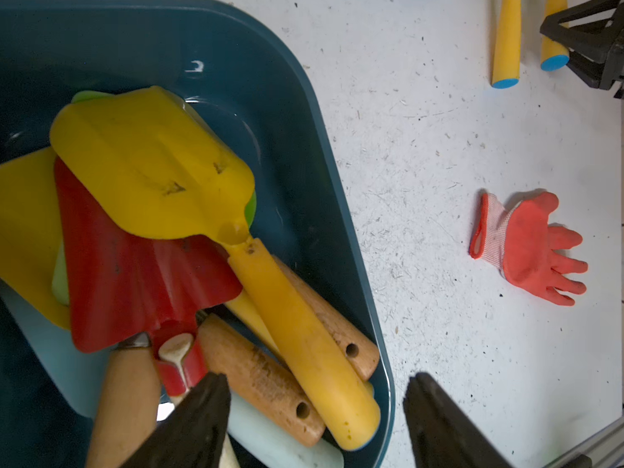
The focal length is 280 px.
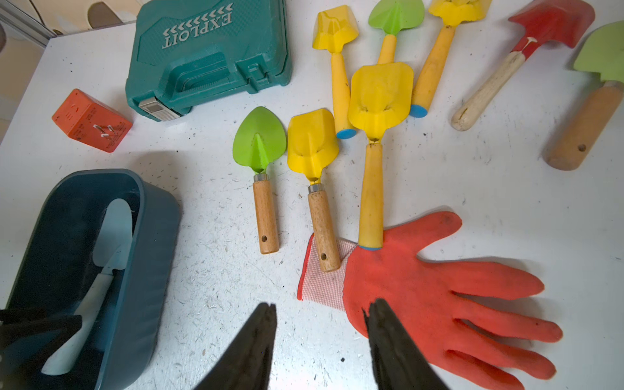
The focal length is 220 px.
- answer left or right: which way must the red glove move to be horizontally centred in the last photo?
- Left
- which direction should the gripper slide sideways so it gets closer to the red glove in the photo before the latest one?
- Right
